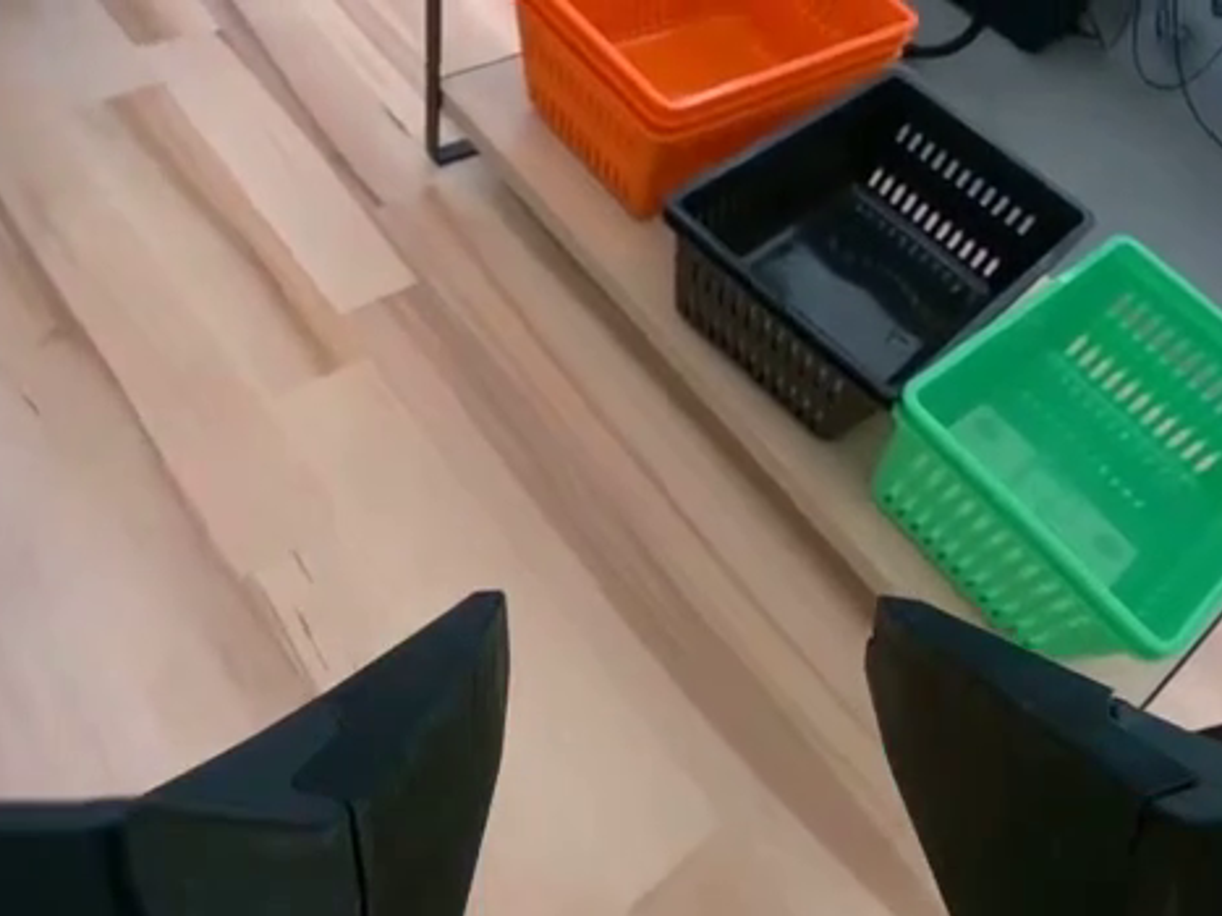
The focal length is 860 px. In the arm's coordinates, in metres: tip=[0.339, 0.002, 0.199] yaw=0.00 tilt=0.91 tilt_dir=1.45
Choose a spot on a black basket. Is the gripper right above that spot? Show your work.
Black basket: pixel (872, 231)
Where the gripper would land: (554, 851)
Error right in the image ≈ 0.133 m
Error up in the image ≈ 0.268 m
Image right, in the arm's axes = (cos(yaw), sin(yaw)) = (cos(0.00), sin(0.00)) = (1.000, 0.000)
Image up, in the arm's axes = (-sin(yaw), cos(yaw)) = (0.000, 1.000)
Move = error right × image right + error up × image up = 0.133 × (1.000, 0.000) + 0.268 × (0.000, 1.000) = (0.133, 0.268) m
Goal = tip + move = (0.339, 0.002) + (0.133, 0.268) = (0.472, 0.270) m
Length of the move = √(0.133² + 0.268²) = 0.299 m
Lined up (within 0.02 m)? 0.299 ≥ 0.02, so no
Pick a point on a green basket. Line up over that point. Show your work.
Green basket: pixel (1116, 443)
Where the gripper would land: (554, 851)
Error right in the image ≈ 0.233 m
Error up in the image ≈ 0.164 m
Image right, in the arm's axes = (cos(yaw), sin(yaw)) = (cos(0.00), sin(0.00)) = (1.000, 0.000)
Image up, in the arm's axes = (-sin(yaw), cos(yaw)) = (0.000, 1.000)
Move = error right × image right + error up × image up = 0.233 × (1.000, 0.000) + 0.164 × (0.000, 1.000) = (0.233, 0.164) m
Goal = tip + move = (0.339, 0.002) + (0.233, 0.164) = (0.572, 0.166) m
Length of the move = √(0.233² + 0.164²) = 0.285 m
Lined up before moving (within 0.02 m)? 0.285 ≥ 0.02, so no
